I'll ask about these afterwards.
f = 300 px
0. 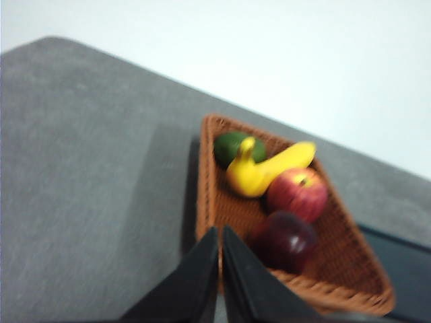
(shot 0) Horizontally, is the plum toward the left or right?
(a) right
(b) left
a
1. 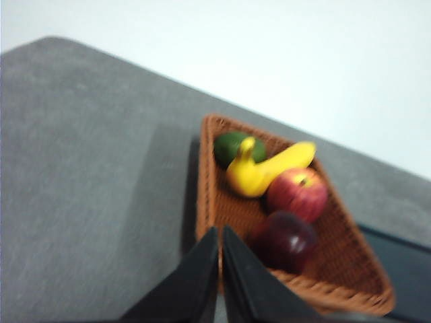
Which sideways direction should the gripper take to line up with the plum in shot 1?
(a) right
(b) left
a
